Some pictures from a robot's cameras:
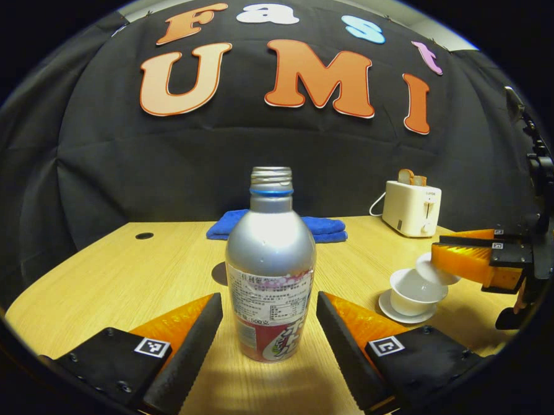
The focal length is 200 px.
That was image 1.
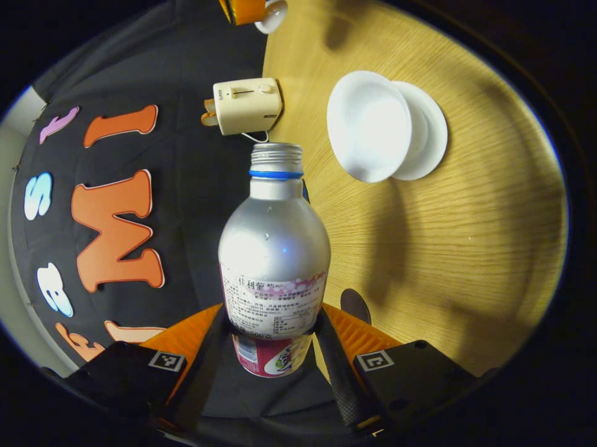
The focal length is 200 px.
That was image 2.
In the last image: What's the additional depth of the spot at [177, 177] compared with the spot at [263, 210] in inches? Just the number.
14.3
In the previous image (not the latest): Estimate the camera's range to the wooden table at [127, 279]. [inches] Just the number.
9.1
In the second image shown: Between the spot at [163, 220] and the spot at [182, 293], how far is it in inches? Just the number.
8.6
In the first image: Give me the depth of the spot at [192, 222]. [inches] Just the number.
22.0
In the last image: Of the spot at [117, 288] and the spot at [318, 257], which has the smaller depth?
spot at [318, 257]
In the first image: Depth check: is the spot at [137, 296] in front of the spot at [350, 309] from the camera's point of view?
Nope
